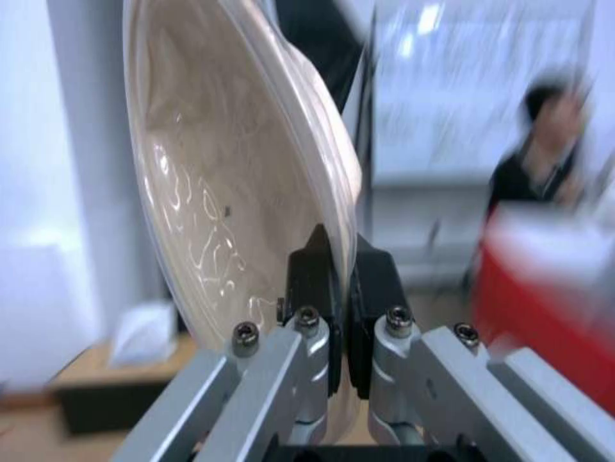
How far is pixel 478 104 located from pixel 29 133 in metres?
2.72

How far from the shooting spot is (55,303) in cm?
53.1

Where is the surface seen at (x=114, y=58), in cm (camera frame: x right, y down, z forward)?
(-38.9, -26.2, 61.5)

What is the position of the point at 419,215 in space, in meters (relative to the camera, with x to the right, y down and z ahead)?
(0.994, -0.109, 2.778)

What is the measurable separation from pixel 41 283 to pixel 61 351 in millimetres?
103

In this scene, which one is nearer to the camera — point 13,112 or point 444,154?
point 13,112

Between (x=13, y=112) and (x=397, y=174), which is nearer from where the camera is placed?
(x=13, y=112)

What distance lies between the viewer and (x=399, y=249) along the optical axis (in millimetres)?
2846

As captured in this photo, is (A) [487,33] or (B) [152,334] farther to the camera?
(A) [487,33]

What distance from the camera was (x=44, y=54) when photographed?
1.609ft

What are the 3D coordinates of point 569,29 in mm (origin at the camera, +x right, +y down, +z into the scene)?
(1973, -1149, 2315)

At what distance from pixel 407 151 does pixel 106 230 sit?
2295mm

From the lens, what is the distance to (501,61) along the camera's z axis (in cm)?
236.9

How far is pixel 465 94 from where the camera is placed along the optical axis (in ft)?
7.92

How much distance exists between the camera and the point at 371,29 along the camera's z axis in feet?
7.54

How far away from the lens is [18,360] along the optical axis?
1.824 feet

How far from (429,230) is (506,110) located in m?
0.94

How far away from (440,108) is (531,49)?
0.75m

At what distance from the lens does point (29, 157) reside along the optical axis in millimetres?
524

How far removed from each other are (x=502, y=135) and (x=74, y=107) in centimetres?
282.9

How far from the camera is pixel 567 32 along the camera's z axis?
2.32 m
